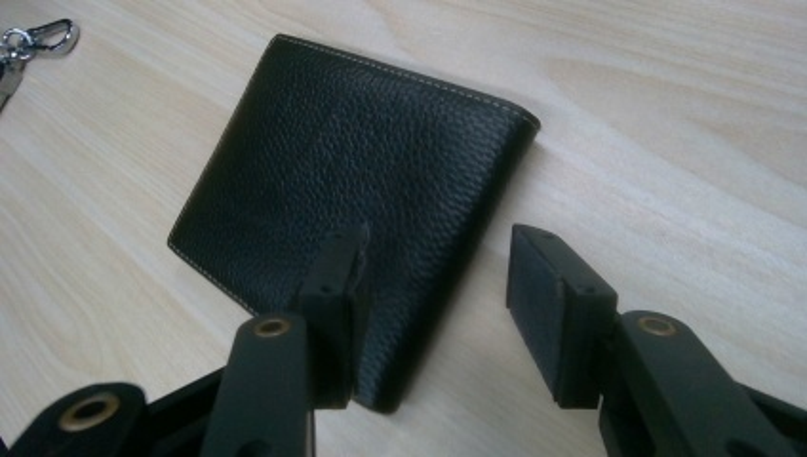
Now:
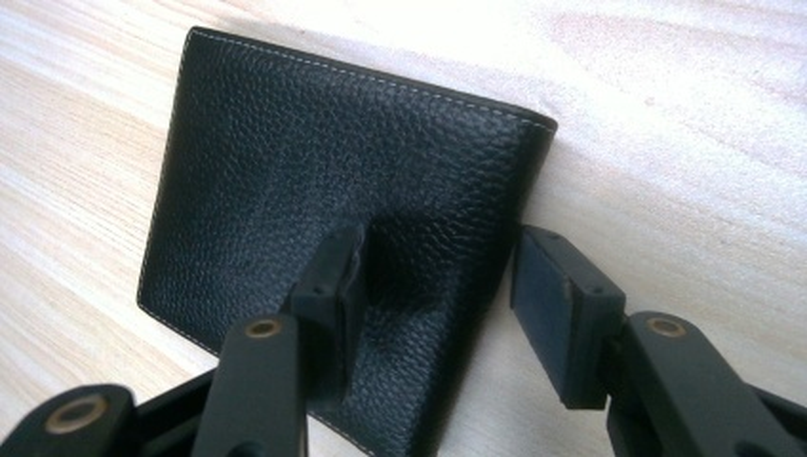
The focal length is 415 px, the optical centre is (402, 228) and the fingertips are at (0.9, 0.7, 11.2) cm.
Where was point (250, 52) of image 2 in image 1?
[317, 52]
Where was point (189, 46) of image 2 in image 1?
[271, 46]
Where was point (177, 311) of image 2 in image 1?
[203, 256]
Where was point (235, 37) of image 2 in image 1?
[308, 42]
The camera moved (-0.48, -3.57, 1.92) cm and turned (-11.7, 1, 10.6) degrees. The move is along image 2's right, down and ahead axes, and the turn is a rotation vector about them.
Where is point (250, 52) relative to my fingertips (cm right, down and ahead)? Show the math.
Match in image 1: (317, 52)
Lens distortion: small
Without the rotation = (317, 52) rotated by (11.7, -1, -10.6) degrees = (256, -37)
Disparity in y = -37 - 52 = -89 px
Pixels from centre = -37 - 228 = -265 px
Depth = (focal length · move down - pixels from centre · move ahead) / disparity = (415 · (-3.57) - (-265) · 1.92) / (-89) = (-1481.55 - (-508.8)) / (-89) = -972.75 / (-89) = 10.9 cm
Right of the camera = (x - centre x) · depth / focal length = (250 - 402) · 10.9 / 415 = -4.0 cm
Down from the camera = (y - centre y) · depth / focal length = (52 - 228) · 10.9 / 415 = -4.6 cm
From the fingertips = (right, down, depth) - fingertips = (-4.0, -4.6, 10.9) - (0.9, 0.7, 11.2) = (-4.9, -5.3, -0.3) cm
Would closing now pinch that exact spot? no
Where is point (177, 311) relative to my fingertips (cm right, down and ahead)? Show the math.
Match in image 1: (203, 256)
Lens distortion: small
Without the rotation = (203, 256) rotated by (11.7, -1, -10.6) degrees = (195, 209)
Disparity in y = 209 - 311 = -102 px
Pixels from centre = 209 - 228 = -19 px
Depth = (focal length · move down - pixels from centre · move ahead) / disparity = (415 · (-3.57) - (-19) · 1.92) / (-102) = (-1481.55 - (-36.48)) / (-102) = -1445.07 / (-102) = 14.2 cm
Right of the camera = (x - centre x) · depth / focal length = (177 - 402) · 14.2 / 415 = -7.7 cm
Down from the camera = (y - centre y) · depth / focal length = (311 - 228) · 14.2 / 415 = 2.8 cm
From the fingertips = (right, down, depth) - fingertips = (-7.7, 2.8, 14.2) - (0.9, 0.7, 11.2) = (-8.6, 2.1, 3.0) cm
Would closing now pinch that exact spot? no
